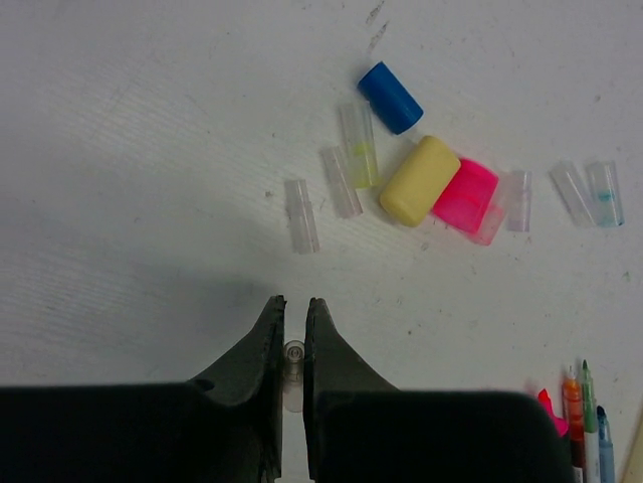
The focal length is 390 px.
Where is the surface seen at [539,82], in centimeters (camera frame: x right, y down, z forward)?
(11.7, -9.0, 21.4)

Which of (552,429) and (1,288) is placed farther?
(1,288)

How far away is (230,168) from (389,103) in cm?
7.7

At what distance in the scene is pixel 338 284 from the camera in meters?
0.188

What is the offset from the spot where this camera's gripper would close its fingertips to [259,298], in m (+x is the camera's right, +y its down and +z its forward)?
(-0.023, 0.000, 0.029)

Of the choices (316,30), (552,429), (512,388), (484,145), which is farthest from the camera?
(512,388)

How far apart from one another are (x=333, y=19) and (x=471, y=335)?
0.175 m

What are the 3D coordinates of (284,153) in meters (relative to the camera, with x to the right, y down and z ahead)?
(-0.019, -0.041, 0.175)

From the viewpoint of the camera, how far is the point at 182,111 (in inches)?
6.32

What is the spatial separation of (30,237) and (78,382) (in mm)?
61

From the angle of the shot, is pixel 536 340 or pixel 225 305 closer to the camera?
pixel 225 305

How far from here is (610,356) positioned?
0.250 metres

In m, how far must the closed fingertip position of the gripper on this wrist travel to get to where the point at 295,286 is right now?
0.035

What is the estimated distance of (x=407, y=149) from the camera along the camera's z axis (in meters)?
0.193

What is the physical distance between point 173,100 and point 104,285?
0.080m

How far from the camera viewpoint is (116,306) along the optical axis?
0.160m

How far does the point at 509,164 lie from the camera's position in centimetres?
21.3

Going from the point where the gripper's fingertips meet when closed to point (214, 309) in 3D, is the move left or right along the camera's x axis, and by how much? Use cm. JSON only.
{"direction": "left", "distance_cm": 4.2}

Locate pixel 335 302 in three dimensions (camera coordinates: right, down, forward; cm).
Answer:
(0.3, 2.8, 18.9)

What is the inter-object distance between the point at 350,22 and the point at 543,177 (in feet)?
0.445

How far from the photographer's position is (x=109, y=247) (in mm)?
157

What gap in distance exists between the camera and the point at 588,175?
0.755ft

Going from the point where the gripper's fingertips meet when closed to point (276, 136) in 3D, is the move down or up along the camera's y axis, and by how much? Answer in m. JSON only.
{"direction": "up", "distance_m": 0.072}

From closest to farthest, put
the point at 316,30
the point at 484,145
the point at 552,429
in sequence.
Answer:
1. the point at 552,429
2. the point at 316,30
3. the point at 484,145

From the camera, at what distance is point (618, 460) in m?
0.261

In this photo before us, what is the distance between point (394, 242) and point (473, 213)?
4.2cm
